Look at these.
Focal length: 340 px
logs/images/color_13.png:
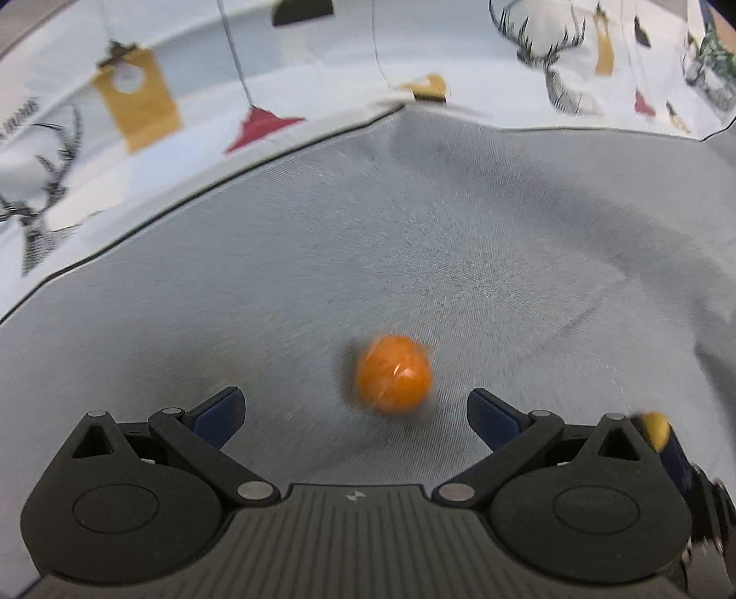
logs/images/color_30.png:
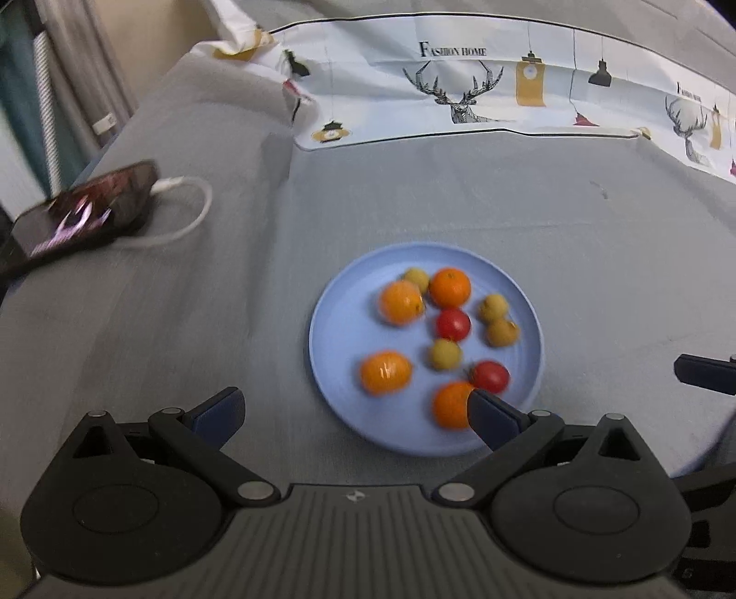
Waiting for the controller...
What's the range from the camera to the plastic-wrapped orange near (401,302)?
Approximately 28.4cm.
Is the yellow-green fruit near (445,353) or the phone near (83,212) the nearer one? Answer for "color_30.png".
Pretty sure it's the phone.
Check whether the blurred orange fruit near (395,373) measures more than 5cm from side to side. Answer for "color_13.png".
nope
